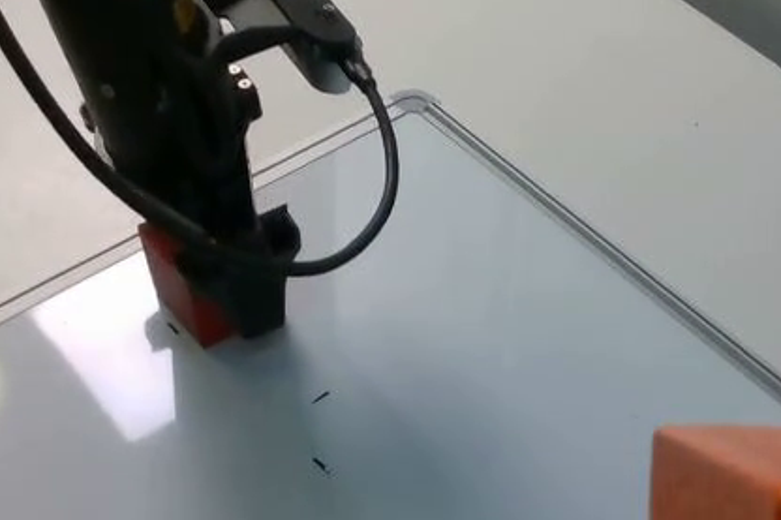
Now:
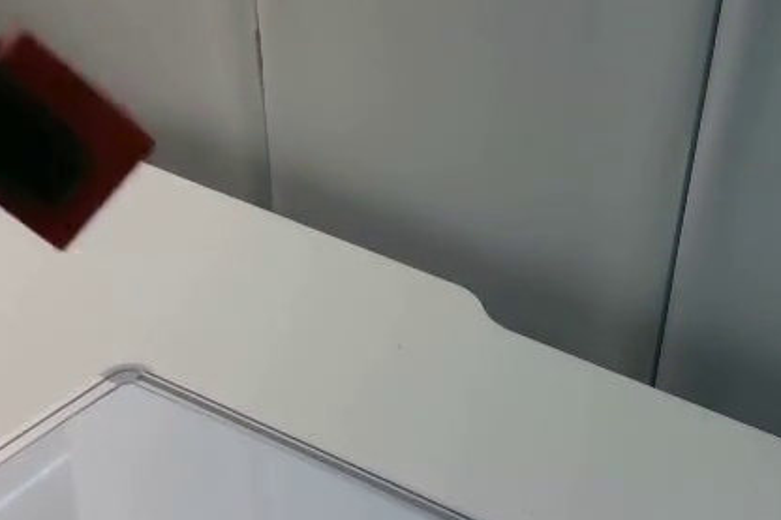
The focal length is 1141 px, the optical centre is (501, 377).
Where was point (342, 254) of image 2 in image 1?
[654, 1]
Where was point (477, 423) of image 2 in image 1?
[764, 236]
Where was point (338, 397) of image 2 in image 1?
[622, 173]
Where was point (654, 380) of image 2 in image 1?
out of view
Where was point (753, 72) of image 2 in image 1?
out of view
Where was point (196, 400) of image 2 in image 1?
[478, 147]
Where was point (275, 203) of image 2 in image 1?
out of view
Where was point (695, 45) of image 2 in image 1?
out of view
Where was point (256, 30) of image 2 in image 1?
out of view
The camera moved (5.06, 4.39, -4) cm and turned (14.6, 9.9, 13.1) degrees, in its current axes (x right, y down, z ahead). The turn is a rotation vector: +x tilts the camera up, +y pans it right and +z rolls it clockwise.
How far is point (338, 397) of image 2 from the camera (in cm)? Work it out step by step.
Match in image 1: (622, 173)
Lens distortion: small
Corrected for the turn = (622, 173) rotated by (-14.6, -9.9, -13.1) degrees = (409, 465)
Shift in x = 409 - 338 = 71 px
Pixels from centre = 409 - 501 = -92 px
Depth = (focal length * move right - pixels from centre * move ahead) / shift = (1141 * 5.06 - (-92) * (-4)) / 71 = (5773.46 - 368) / 71 = 5405.46 / 71 = 76.1 cm
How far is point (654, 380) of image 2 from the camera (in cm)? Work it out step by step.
Match in image 1: out of view, so can't triangulate
Estimated depth: about 89.1 cm
